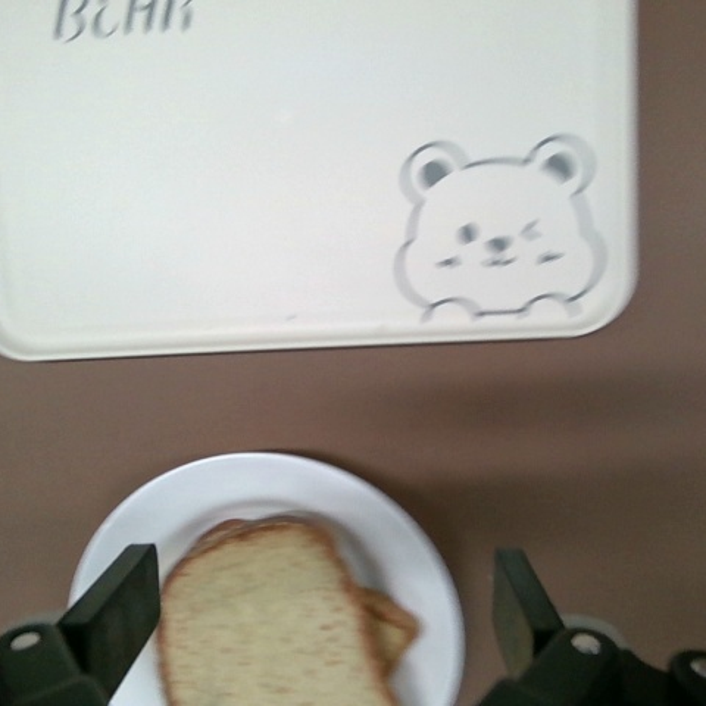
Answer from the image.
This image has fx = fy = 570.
Q: Homework: in the wrist camera image, how far above or below the gripper axis is the slice at pixel 265,624?
[A] down by 11 cm [B] up by 11 cm
A: A
Q: How far away from the fingertips is the plate at pixel 389,552?
[A] 17 cm [B] 33 cm [C] 9 cm
A: A
Q: Compute the distance along the gripper's forward axis from the finger tips to the slice at pixel 265,624.
[A] 10 cm [B] 7 cm [C] 5 cm [D] 14 cm
A: D
